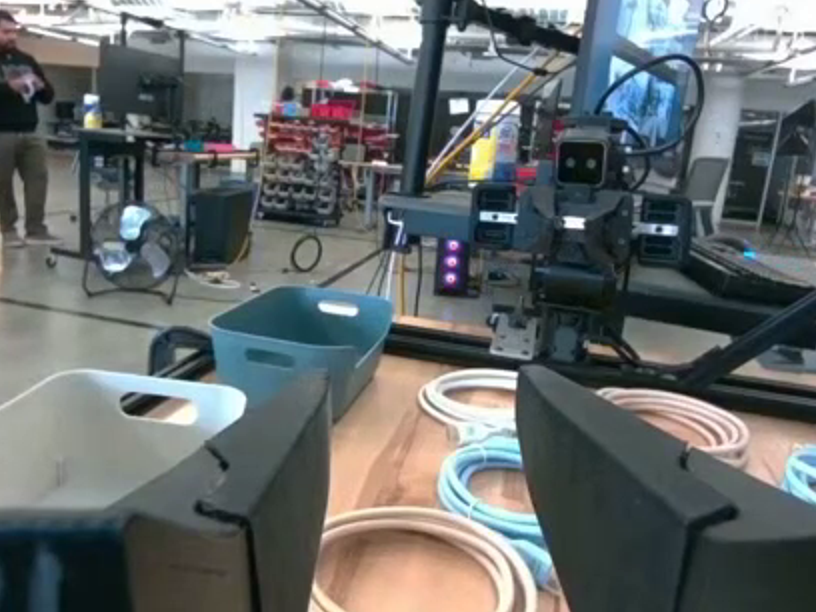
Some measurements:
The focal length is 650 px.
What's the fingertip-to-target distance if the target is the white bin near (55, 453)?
Approximately 414 mm
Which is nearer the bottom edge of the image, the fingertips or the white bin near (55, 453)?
The white bin near (55, 453)
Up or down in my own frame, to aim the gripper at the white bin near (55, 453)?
Down
